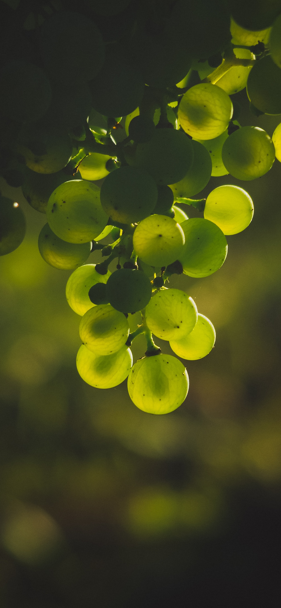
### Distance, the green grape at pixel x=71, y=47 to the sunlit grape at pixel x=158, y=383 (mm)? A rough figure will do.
around 80 mm

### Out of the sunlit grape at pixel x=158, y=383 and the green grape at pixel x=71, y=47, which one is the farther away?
the sunlit grape

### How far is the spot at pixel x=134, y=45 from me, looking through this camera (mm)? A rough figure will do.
around 94 mm

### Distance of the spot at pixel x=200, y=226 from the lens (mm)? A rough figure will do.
around 111 mm

